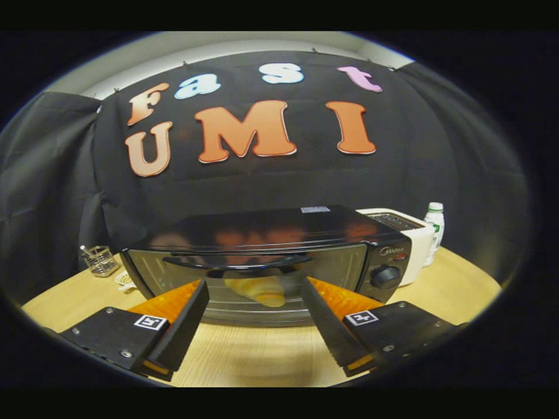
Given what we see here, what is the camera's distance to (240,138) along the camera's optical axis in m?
0.681

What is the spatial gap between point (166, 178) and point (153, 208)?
17.9 cm

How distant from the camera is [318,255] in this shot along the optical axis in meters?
0.175

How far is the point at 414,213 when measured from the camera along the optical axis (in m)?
0.760

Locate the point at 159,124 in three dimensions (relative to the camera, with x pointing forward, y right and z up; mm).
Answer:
(643, -515, 450)

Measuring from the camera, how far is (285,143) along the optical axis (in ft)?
2.270

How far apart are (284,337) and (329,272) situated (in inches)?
5.87

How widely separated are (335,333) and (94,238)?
3.550 feet

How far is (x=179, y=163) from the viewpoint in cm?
69.4

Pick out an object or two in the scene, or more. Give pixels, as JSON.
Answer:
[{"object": "toaster oven", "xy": [271, 256]}, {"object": "wooden table", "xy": [457, 279]}, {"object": "pale food", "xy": [263, 290]}]

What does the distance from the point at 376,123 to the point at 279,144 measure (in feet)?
1.488

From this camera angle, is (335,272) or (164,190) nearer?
(335,272)

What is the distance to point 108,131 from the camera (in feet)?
1.982

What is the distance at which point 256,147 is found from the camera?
2.274ft

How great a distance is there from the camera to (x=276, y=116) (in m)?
0.663

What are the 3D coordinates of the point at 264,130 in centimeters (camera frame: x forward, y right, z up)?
(67.6, -5.0, 34.9)

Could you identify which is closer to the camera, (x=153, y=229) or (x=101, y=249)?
(x=101, y=249)

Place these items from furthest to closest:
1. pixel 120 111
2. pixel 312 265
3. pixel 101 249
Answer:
pixel 120 111 > pixel 101 249 > pixel 312 265
